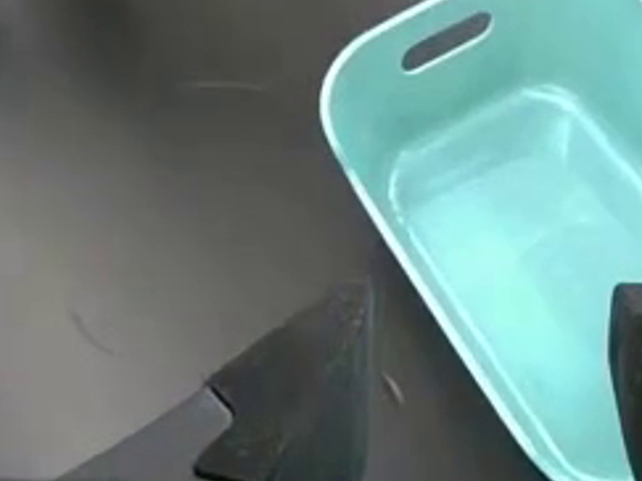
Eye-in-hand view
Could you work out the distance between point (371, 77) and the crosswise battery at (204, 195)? I can't spot any crosswise battery.
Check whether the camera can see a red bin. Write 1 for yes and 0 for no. 0
Point to a teal tray, then give the depth in inches. (606, 223), 11.0 in
Estimate the real-world distance between point (331, 202) and point (564, 220). 3.2 in
